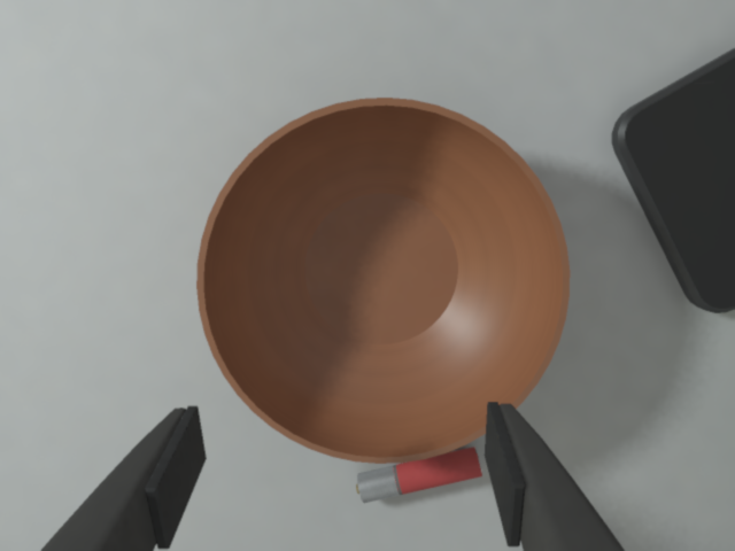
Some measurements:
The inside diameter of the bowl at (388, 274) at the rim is 10.2 centimetres.
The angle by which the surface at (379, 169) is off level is 38°.
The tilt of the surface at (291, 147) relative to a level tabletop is 67°.
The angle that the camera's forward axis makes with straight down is 10°.
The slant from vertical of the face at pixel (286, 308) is 52°.
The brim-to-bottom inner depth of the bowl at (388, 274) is 3.4 centimetres.
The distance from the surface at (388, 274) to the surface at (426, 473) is 7.2 centimetres.
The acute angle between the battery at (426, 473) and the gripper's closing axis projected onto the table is 13°.
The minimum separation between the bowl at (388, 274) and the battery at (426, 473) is 2.7 centimetres.
